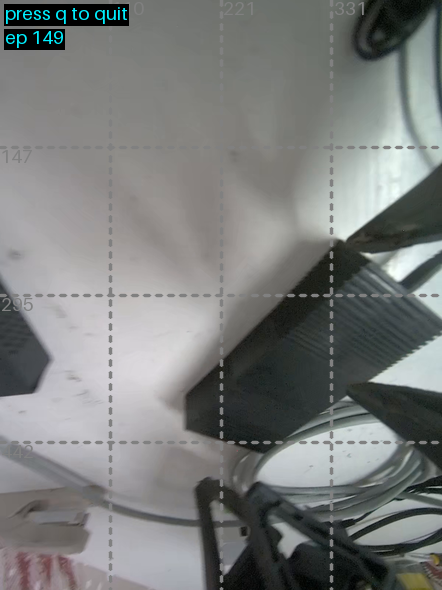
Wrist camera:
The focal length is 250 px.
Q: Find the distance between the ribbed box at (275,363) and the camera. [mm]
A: 131 millimeters
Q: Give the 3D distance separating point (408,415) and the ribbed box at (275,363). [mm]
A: 70 millimeters
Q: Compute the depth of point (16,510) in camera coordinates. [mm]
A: 219 millimeters
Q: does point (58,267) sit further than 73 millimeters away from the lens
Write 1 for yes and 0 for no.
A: 1
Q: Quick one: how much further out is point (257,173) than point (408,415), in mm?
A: 48 millimeters
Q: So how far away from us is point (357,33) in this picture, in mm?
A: 94 millimeters
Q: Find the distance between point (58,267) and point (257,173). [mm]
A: 100 millimeters
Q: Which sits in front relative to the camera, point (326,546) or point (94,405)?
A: point (326,546)
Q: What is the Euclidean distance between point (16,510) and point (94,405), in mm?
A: 166 millimeters
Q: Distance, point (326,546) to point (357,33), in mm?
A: 229 millimeters
